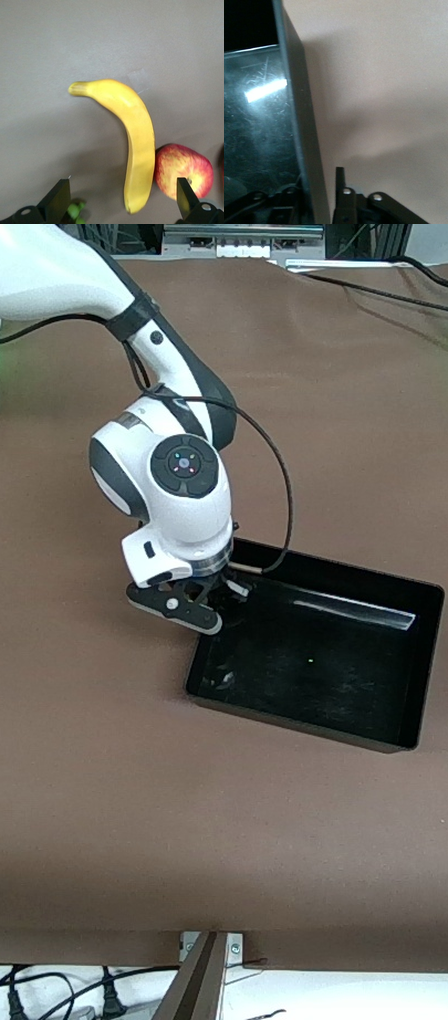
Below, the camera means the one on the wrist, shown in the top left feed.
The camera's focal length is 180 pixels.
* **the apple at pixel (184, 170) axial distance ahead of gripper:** 4.8 cm
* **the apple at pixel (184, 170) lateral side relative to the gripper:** right
